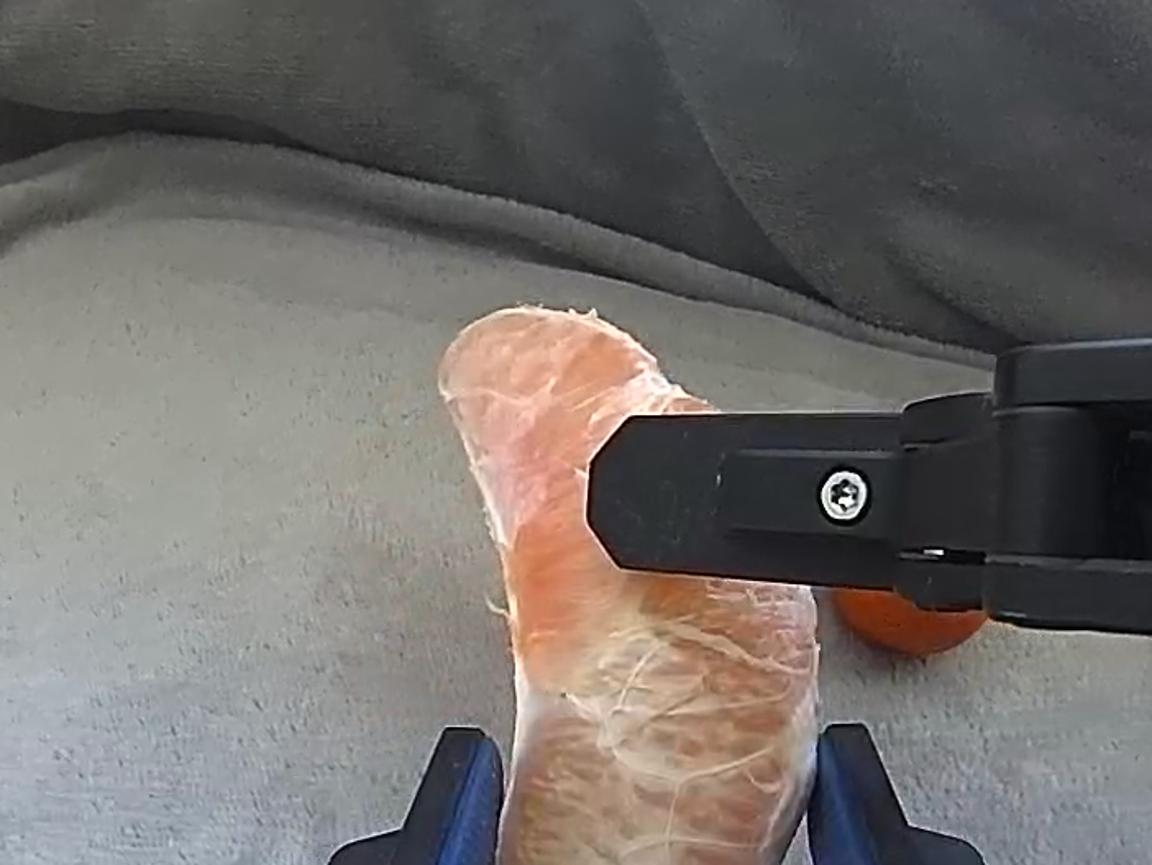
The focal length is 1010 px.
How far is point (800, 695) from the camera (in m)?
0.117
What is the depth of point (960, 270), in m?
0.273
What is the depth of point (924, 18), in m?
0.214
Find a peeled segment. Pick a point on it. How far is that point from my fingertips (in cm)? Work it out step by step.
Where the fingertips would meet: pixel (652, 755), depth ~ 13.1 cm
Peeled segment: pixel (670, 703), depth ~ 11.5 cm
Ahead = object depth - fingertip depth = 11.5 - 13.1 = -1.6 cm
Right of the fingertips ~ 0.2 cm
Down from the fingertips ~ -1.0 cm
Distance = sqrt(ahead**2 + right**2 + down**2) = sqrt((-1.6)**2 + 0.2**2 + (-1.0)**2) = 1.9 cm
